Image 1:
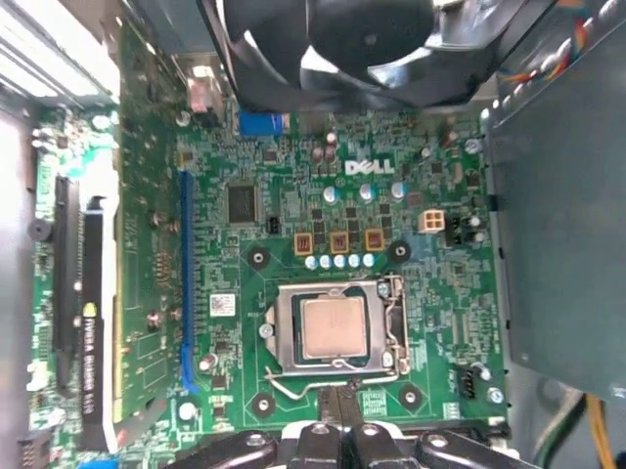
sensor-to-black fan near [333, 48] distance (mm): 117
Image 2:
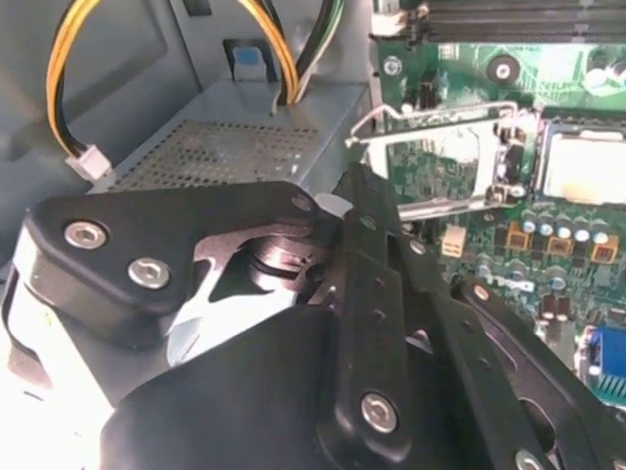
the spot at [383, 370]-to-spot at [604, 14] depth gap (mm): 63
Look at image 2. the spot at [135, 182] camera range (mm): 183
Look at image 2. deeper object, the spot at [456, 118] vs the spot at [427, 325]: spot at [456, 118]
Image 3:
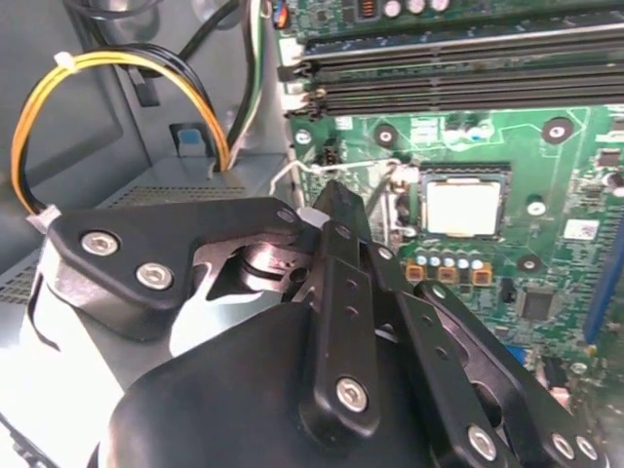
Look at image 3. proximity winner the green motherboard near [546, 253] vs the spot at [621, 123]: spot at [621, 123]
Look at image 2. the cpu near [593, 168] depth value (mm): 171
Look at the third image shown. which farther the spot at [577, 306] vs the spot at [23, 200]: spot at [577, 306]
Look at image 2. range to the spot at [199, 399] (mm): 67
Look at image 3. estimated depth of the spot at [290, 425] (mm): 63
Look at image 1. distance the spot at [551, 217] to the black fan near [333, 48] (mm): 122
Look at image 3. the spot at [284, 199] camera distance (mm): 226
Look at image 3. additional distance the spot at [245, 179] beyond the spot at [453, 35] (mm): 63
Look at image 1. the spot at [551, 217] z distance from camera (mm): 170
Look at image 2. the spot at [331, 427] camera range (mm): 66
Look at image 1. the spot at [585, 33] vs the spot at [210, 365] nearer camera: spot at [585, 33]
